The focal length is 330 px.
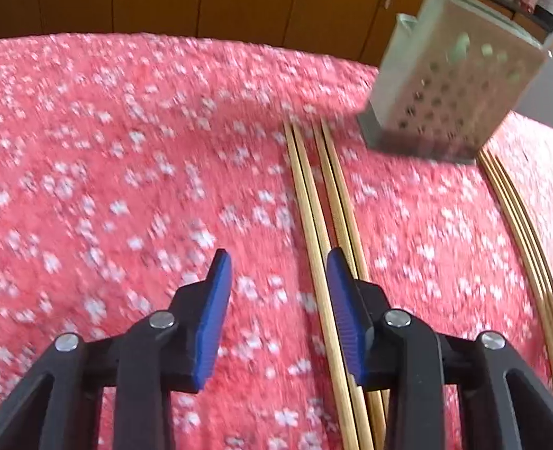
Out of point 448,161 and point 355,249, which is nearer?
point 355,249

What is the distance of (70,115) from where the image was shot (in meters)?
0.21

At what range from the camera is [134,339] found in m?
0.07

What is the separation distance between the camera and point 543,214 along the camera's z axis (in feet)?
0.87

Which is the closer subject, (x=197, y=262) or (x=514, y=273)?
(x=197, y=262)

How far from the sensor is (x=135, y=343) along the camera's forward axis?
0.07 meters

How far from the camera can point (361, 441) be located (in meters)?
0.13

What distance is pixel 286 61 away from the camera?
318 mm

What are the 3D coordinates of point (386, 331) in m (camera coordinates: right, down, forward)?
(0.028, 0.028, 0.077)

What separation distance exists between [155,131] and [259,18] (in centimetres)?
118.5

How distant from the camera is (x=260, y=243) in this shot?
0.612ft

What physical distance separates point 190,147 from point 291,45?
4.129ft

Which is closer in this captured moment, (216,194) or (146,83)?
(216,194)

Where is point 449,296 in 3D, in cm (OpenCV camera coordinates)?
(11.1, 5.0, 18.7)

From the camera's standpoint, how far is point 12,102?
20.7 cm

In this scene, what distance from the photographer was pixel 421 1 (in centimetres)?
107.9

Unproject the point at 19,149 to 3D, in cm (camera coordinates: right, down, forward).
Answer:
(-19.3, -4.8, 18.3)

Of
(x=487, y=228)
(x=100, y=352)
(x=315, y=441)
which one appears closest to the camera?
(x=100, y=352)

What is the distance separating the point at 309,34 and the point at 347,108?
1.16 meters

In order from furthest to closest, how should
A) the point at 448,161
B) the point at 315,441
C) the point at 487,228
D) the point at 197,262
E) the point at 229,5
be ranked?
the point at 229,5
the point at 448,161
the point at 487,228
the point at 197,262
the point at 315,441

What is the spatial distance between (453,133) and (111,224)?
0.894 ft

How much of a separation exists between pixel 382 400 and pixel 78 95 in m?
0.31

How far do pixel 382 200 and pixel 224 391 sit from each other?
0.17 m
